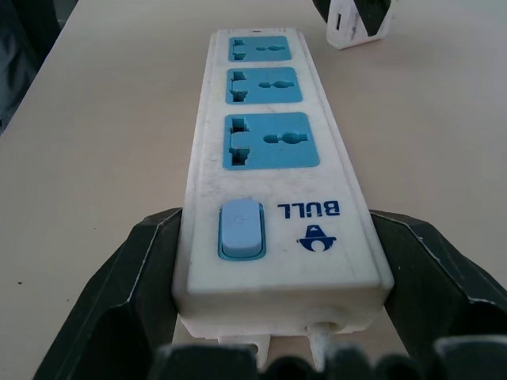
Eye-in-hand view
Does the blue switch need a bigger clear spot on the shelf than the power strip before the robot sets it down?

no

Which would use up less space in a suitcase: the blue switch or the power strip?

the blue switch

